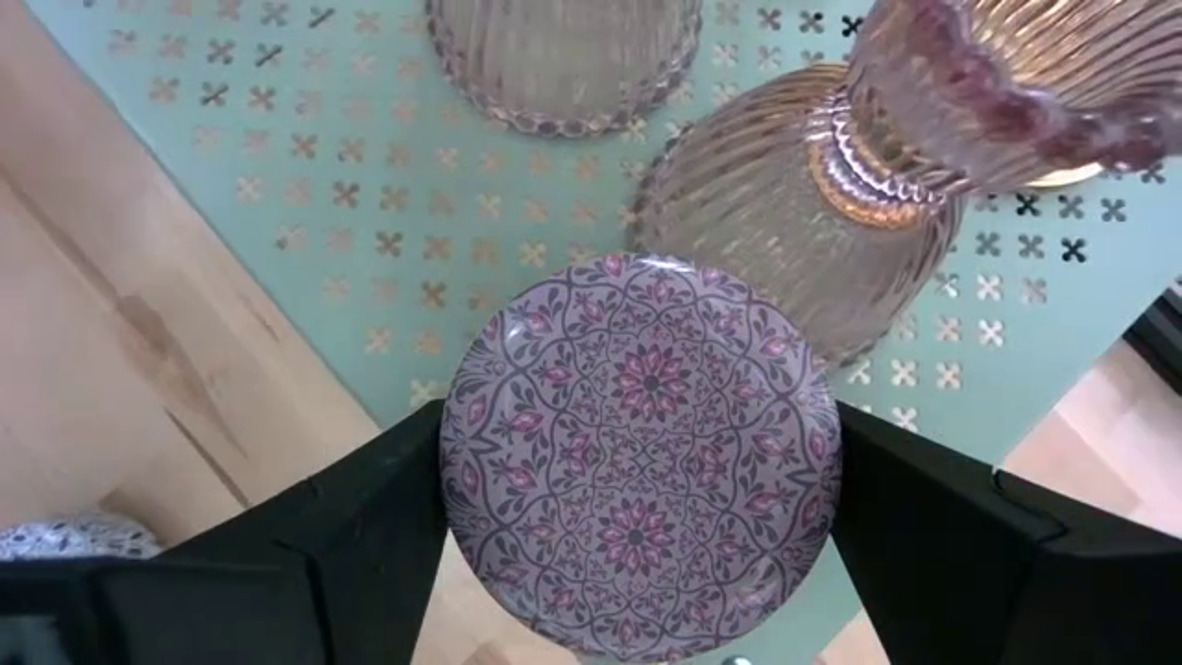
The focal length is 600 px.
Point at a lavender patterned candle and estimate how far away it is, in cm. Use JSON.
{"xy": [641, 446], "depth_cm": 8.6}
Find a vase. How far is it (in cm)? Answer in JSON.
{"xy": [564, 65], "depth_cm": 13.5}
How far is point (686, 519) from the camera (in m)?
0.086
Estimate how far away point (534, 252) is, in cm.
14.2
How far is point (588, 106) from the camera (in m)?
0.141
